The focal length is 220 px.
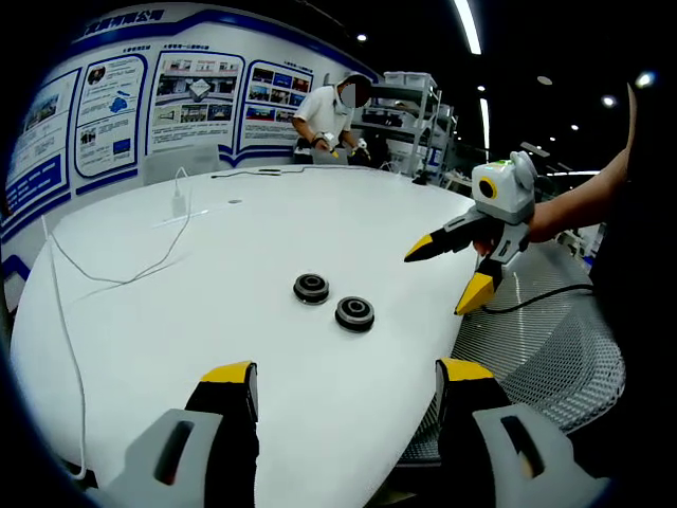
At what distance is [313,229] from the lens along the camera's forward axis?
1.524ft

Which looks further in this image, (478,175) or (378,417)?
(478,175)

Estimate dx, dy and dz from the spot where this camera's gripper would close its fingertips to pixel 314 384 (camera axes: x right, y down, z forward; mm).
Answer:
(-29, 52, 60)

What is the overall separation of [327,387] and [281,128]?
2.86m

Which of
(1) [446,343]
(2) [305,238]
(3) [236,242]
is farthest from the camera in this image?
(2) [305,238]

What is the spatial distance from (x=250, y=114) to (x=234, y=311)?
2.51m

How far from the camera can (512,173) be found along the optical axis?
180mm

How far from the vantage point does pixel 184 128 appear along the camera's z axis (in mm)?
1435

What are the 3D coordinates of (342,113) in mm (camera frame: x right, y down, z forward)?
(-13, -1122, 1459)

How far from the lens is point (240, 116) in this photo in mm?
1847

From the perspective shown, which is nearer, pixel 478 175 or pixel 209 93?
pixel 478 175

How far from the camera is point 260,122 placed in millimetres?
2074

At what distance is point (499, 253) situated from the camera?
0.19 m

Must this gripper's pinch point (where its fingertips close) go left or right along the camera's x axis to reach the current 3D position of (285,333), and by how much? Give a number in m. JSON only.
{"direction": "left", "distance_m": 0.065}

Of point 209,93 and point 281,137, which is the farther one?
point 281,137

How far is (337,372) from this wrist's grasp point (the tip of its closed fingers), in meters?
0.09

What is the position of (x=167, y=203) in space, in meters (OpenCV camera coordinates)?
(-0.524, -0.168, 0.500)

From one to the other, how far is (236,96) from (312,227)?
7.386 ft

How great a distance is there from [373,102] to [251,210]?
3.81m

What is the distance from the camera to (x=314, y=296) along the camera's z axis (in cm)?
26.0

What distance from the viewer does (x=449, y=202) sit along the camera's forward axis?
1020 mm

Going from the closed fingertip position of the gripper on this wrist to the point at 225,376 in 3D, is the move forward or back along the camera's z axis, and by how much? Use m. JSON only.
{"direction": "back", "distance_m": 0.033}

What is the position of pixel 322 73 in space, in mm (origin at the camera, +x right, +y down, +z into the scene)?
(-292, -2499, 2228)

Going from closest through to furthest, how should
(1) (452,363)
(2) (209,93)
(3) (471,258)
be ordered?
(1) (452,363), (3) (471,258), (2) (209,93)

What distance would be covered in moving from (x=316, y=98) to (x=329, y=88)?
15.8cm

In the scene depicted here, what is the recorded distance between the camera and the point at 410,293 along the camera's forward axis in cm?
31.6

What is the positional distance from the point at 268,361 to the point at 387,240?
1.161 feet
